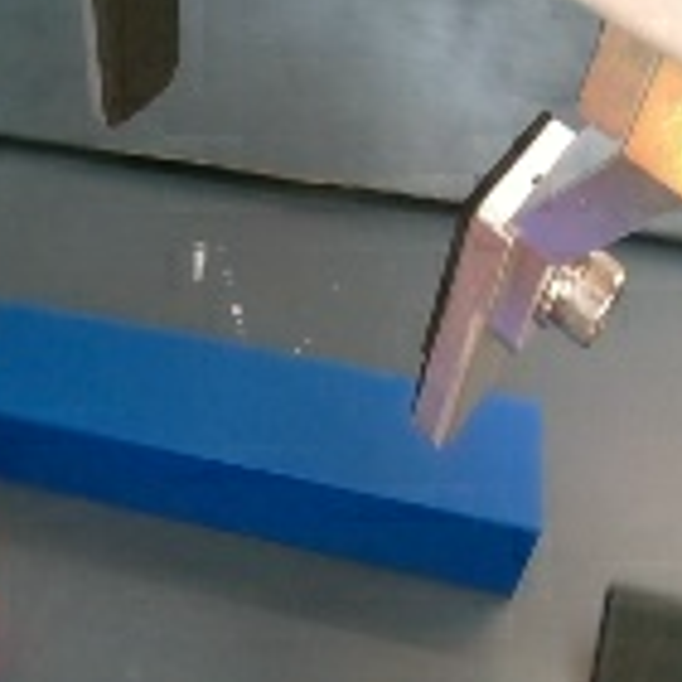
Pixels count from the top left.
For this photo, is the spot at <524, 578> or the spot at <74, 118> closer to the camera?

spot at <524, 578>

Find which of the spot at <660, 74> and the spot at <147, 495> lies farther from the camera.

spot at <147, 495>

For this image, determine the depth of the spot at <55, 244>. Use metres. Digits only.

0.337

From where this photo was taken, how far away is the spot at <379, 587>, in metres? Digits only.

0.269

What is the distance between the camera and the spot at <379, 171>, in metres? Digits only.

0.353

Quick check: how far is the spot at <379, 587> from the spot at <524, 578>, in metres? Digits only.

0.051

